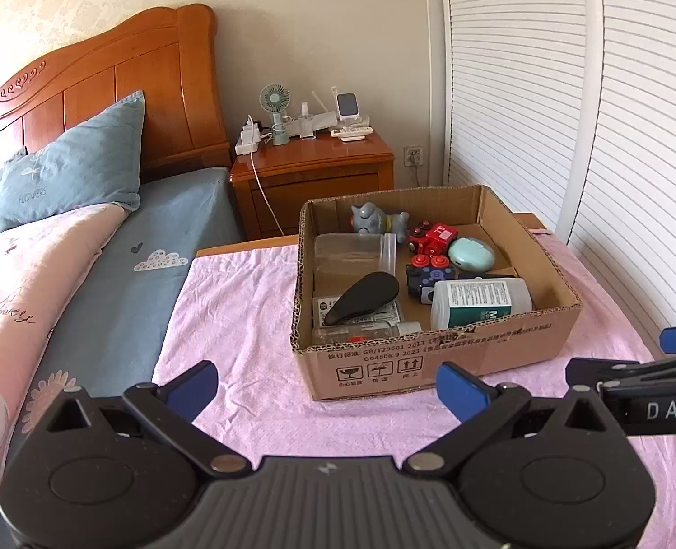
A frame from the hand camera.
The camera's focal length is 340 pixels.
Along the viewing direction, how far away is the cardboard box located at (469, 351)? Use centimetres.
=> 25.3 centimetres
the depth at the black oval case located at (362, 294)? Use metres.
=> 0.331 metres
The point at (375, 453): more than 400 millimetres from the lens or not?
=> No
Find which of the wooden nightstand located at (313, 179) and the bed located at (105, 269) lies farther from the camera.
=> The wooden nightstand
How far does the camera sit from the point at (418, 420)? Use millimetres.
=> 263 millimetres
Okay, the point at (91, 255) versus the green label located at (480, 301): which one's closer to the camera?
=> The green label located at (480, 301)
